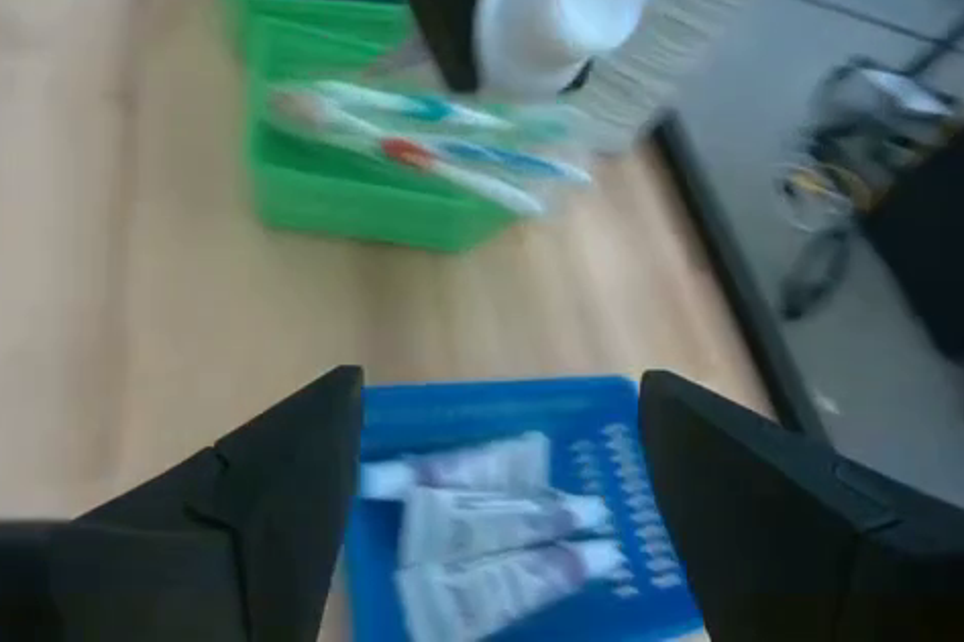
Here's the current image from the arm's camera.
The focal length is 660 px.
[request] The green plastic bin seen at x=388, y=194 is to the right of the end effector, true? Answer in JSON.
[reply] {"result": false}
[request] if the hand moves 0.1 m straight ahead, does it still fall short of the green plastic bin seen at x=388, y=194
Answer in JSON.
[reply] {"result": true}
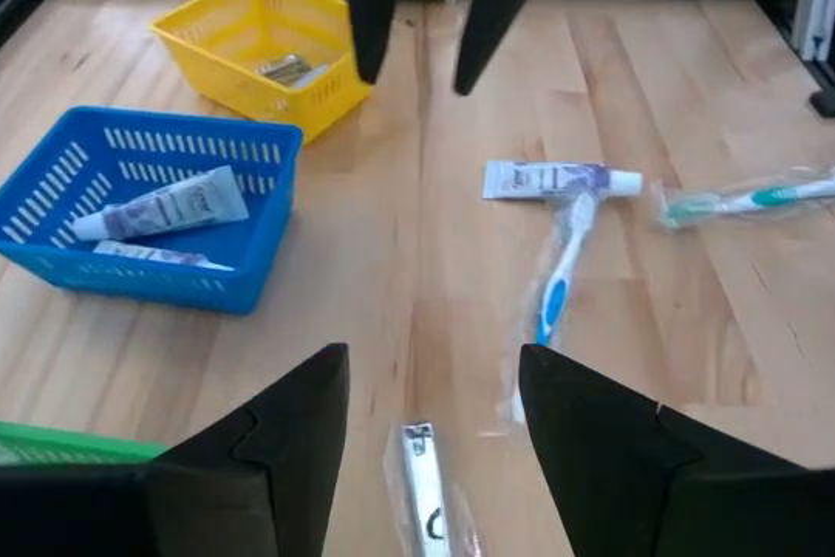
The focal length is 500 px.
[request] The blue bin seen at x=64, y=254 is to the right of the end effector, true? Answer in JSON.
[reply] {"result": false}
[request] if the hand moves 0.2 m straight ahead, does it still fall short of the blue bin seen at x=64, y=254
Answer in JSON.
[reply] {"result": false}
